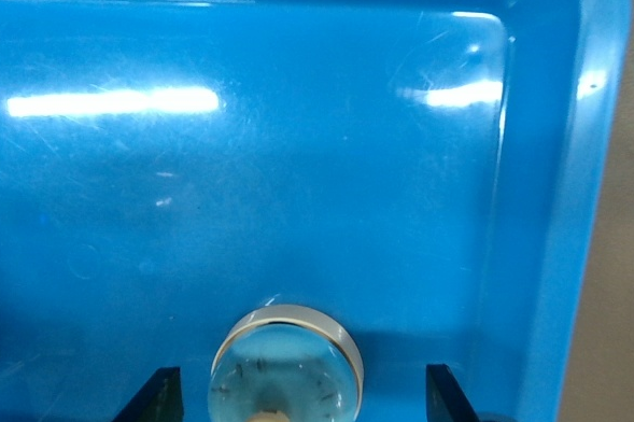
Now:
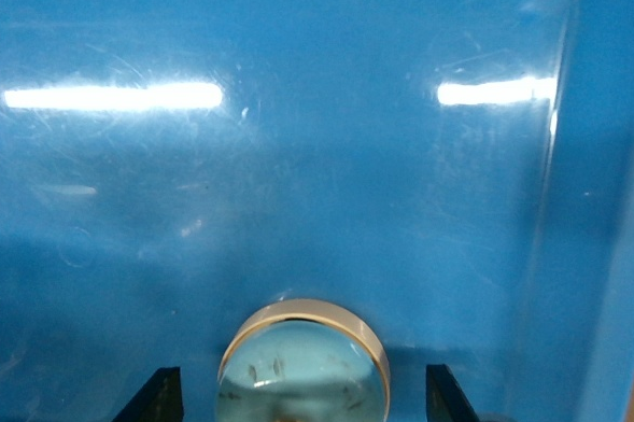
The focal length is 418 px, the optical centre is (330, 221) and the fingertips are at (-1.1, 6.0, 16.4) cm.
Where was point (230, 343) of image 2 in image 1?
[222, 345]
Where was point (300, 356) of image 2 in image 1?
[281, 354]
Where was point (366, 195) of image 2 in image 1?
[342, 204]
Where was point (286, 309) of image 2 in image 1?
[270, 313]
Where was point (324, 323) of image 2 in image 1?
[302, 326]
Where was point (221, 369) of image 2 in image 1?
[213, 368]
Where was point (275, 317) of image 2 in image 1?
[260, 320]
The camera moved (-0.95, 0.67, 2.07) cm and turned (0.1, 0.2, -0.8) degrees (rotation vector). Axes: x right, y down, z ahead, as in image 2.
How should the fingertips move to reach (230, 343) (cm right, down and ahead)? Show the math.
Match in image 1: (222, 345)
Lens distortion: small, but the shift is too small to rely on once the turn is undone
Depth by eye ≈ 15.0 cm
Right of the camera = (x − centre x) × depth ÷ focal length = (230 − 330) × 15.0 ÷ 418 = -3.6 cm
Down from the camera = (y − centre y) × depth ÷ focal length = (343 − 221) × 15.0 ÷ 418 = 4.4 cm
From the fingertips = (right, down, depth) − fingertips = (-3.6, 4.4, 15.0) − (-1.1, 6.0, 16.4) = (-2.5, -1.6, -1.4) cm
Between the fingers? maybe
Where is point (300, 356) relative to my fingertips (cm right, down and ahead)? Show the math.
Match in image 1: (281, 354)
Lens distortion: small
Without the rotation = (281, 354) rotated by (-0.1, -0.2, 0.8) degrees = (278, 354)
Shift in x = 278 − 300 = -22 px
Pixels from centre = 278 − 330 = -52 px
Depth = (focal length × move right − pixels from centre × move ahead) ÷ shift = (418 × (-0.95) − (-52) × 2.07) ÷ (-22) = (-397.1 − (-107.64)) ÷ (-22) = -289.46 ÷ (-22) = 13.2 cm
Right of the camera = (x − centre x) × depth ÷ focal length = (300 − 330) × 13.2 ÷ 418 = -0.9 cm
Down from the camera = (y − centre y) × depth ÷ focal length = (356 − 221) × 13.2 ÷ 418 = 4.3 cm
From the fingertips = (right, down, depth) − fingertips = (-0.9, 4.3, 13.2) − (-1.1, 6.0, 16.4) = (0.2, -1.7, -3.2) cm
Between the fingers? no
